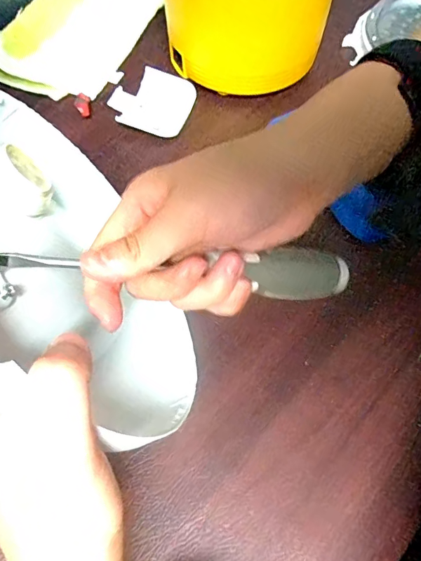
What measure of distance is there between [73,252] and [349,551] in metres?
0.258

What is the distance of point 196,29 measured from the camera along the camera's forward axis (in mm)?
410

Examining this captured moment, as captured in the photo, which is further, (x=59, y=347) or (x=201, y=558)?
(x=201, y=558)

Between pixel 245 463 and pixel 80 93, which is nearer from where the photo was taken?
pixel 245 463

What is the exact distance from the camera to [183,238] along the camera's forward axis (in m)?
0.193

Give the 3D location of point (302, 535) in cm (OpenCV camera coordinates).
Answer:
(5.5, 15.3, 26.7)

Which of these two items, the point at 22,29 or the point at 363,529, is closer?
the point at 363,529

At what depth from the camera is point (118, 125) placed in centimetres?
42.6

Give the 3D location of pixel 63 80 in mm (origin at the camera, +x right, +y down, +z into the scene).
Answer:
(-153, -208, 462)

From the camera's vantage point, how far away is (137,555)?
259 mm

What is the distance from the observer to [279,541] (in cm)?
26.5

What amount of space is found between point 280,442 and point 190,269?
149mm

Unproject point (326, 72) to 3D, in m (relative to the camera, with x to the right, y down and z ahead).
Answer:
(0.129, -0.230, 0.492)

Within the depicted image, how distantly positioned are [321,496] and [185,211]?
20.1 centimetres

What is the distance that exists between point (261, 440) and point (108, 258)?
16.7cm

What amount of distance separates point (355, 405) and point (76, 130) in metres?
0.347

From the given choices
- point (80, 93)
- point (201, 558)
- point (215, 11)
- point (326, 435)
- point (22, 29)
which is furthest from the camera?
point (22, 29)

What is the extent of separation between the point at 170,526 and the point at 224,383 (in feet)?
0.307

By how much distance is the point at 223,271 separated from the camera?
21.6 cm

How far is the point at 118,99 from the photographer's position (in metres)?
0.451

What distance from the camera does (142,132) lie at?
42.4 centimetres

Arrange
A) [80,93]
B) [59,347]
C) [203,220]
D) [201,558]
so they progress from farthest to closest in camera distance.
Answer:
1. [80,93]
2. [201,558]
3. [203,220]
4. [59,347]

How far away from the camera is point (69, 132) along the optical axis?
16.83 inches
